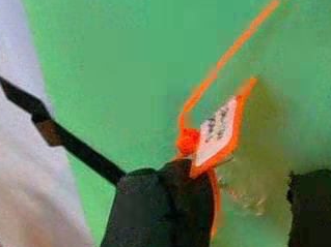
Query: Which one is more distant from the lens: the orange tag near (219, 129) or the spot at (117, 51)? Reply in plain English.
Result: I think the spot at (117, 51).
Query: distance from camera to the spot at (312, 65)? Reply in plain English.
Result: About 3.2 inches from the camera.
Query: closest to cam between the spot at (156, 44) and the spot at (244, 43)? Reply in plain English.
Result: The spot at (244, 43) is closer.
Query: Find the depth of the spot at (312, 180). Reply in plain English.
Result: It's about 3.3 inches away.
